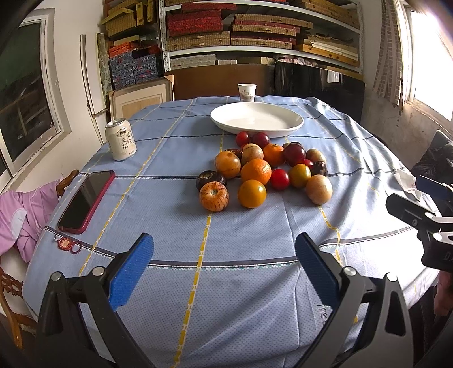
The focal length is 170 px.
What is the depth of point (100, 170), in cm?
32.9
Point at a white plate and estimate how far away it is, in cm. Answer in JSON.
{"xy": [276, 120], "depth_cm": 48.4}
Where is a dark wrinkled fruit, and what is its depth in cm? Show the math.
Position in the image: (206, 177)
Opposite edges: (196, 182), (223, 175)
Apparent size = √((223 − 196)² + (182 − 175)²) = 28 px
Real size ≈ 4.3 cm
Distance = focal length × real size ÷ apparent size = 170 × 4.3 ÷ 28 = 26.1 cm
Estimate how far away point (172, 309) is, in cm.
12.8
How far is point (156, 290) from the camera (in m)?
0.144
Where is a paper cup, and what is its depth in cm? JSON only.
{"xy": [247, 90], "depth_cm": 59.4}
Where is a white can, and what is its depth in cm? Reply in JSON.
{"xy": [118, 132], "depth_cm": 31.7}
